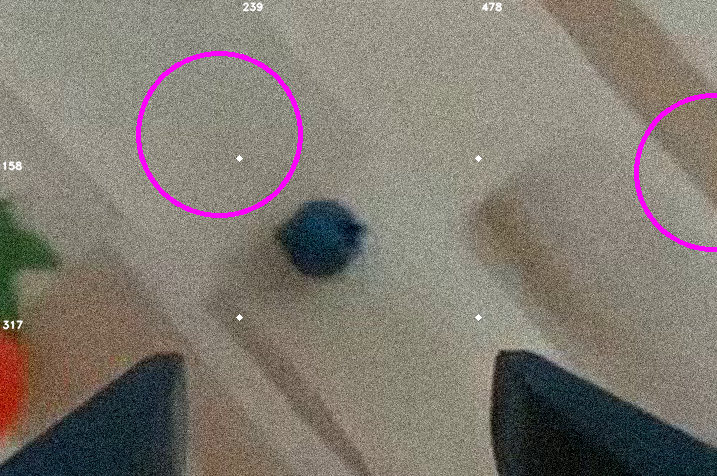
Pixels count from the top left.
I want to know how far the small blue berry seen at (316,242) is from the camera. 17.7 centimetres
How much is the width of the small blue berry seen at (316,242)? 1.5 centimetres
